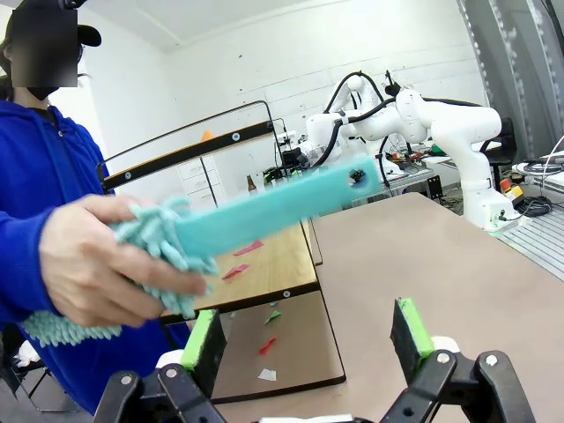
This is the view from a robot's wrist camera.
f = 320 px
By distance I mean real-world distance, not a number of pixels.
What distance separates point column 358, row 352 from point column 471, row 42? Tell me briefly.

Around 4.132 m, point to point.

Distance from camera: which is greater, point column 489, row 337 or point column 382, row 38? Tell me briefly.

Point column 382, row 38 is further away.

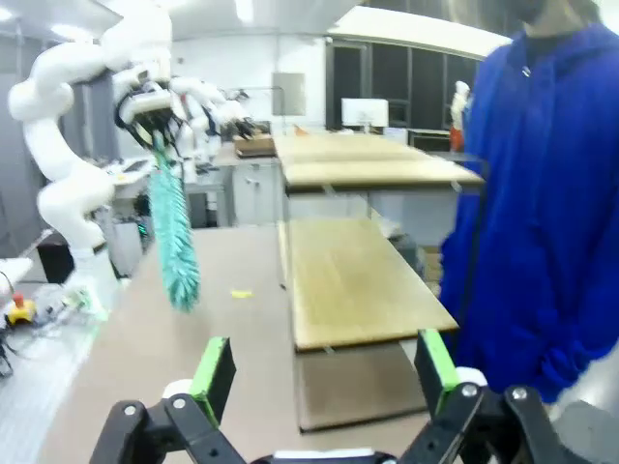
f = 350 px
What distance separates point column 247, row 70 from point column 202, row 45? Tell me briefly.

Around 0.968 m, point to point.

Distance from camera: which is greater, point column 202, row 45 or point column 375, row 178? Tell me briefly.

Point column 202, row 45 is further away.

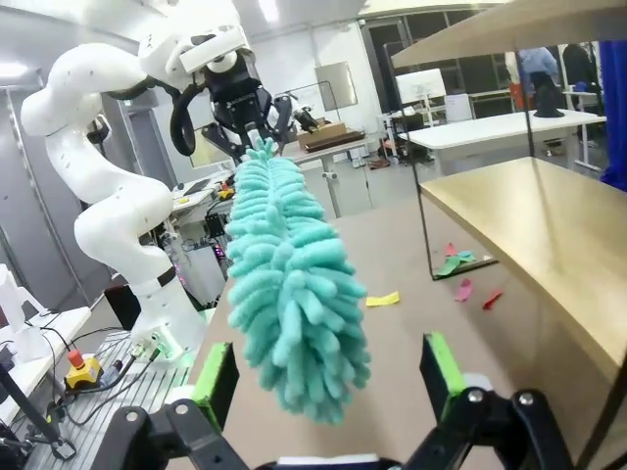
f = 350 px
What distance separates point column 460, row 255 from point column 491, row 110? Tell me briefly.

Around 6.779 m, point to point.

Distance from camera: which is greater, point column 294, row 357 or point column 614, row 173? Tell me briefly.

Point column 614, row 173 is further away.

